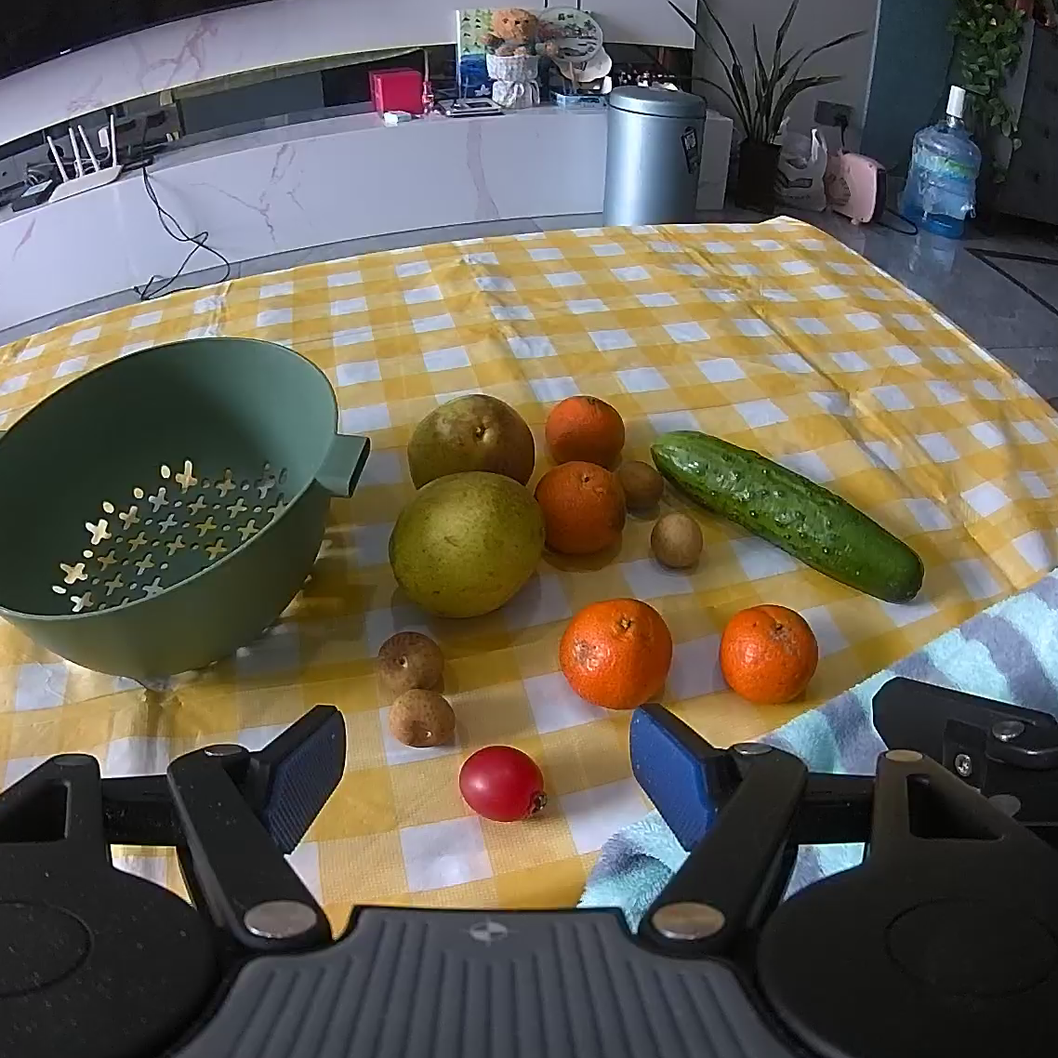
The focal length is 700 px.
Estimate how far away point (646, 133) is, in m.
1.420
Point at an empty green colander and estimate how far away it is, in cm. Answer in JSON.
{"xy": [148, 527], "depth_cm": 36.6}
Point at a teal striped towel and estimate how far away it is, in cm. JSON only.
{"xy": [1042, 638], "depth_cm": 18.3}
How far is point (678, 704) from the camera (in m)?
0.284
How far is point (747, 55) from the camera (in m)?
1.687
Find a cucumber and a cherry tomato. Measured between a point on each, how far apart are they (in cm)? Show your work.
Cucumber: pixel (785, 512), depth ≈ 32.4 cm
Cherry tomato: pixel (503, 784), depth ≈ 24.1 cm
Offset in the image plane ≈ 17.6 cm
Depth offset = 32.4 - 24.1 = 8.3 cm
Total distance = √(offset in the image plane² + depth offset²) = √(17.6² + 8.3²) = 19.5 cm
